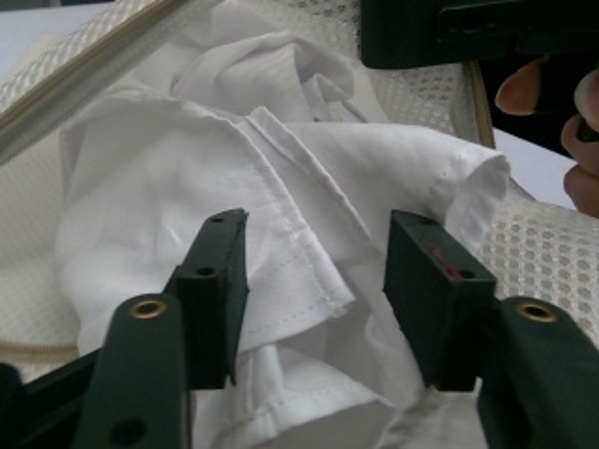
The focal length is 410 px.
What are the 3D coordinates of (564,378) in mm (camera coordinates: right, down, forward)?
(35, 20, 55)

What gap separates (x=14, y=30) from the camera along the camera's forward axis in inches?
13.45

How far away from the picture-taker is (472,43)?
0.113m

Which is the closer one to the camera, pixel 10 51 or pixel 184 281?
pixel 184 281

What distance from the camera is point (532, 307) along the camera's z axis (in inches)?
2.82

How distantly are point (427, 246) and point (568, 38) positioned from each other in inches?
2.83

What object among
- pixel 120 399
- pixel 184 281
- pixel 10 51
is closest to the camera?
pixel 120 399

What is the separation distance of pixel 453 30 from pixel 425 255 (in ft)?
0.221

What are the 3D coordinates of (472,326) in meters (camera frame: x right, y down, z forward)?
(0.031, 0.018, 0.075)

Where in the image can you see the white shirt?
(257, 188)

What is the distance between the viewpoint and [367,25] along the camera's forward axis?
112 millimetres

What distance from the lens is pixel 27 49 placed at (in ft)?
1.011

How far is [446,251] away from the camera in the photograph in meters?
0.082

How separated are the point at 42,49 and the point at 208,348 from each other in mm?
341

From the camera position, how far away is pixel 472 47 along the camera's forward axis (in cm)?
11.3

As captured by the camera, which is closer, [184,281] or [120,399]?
[120,399]

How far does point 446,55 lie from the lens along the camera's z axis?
11.5 centimetres
